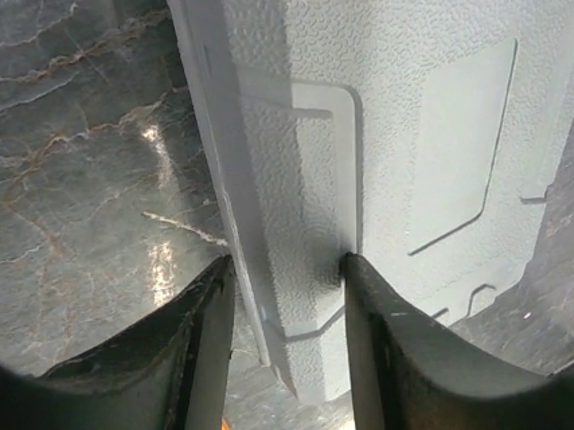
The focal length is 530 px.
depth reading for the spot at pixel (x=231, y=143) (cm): 12
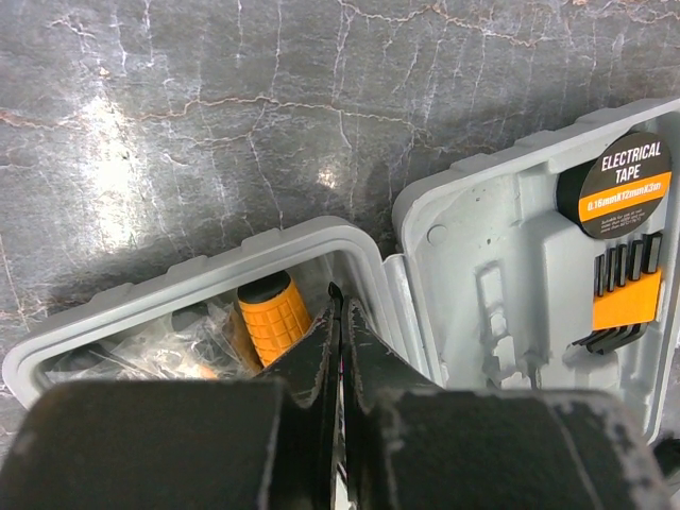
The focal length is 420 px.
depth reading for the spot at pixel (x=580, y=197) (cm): 16
